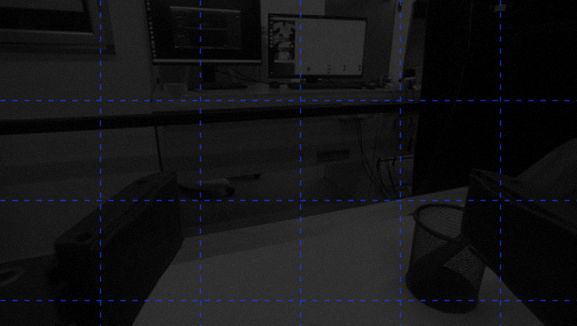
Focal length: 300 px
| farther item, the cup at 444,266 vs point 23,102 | Point 23,102 |
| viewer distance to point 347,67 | 6 ft |
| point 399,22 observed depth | 16 ft |
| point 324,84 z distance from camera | 6 ft |
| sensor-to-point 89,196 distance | 4 ft |
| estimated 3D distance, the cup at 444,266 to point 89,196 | 5 ft |
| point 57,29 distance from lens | 4 ft |
